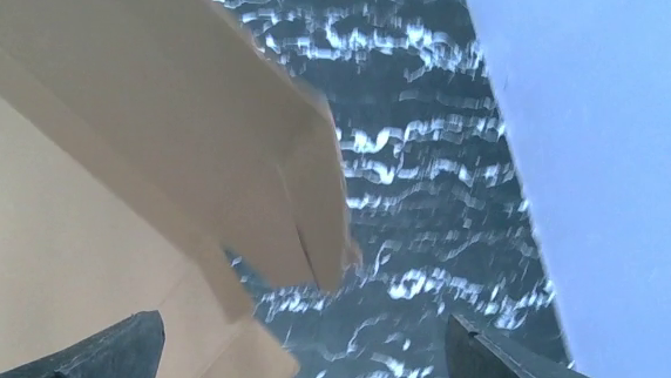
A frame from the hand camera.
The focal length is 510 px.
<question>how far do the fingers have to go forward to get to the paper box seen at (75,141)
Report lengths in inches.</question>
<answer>Looks like 10.1 in.</answer>
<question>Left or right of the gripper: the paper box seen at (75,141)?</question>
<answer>Pretty sure it's left.</answer>
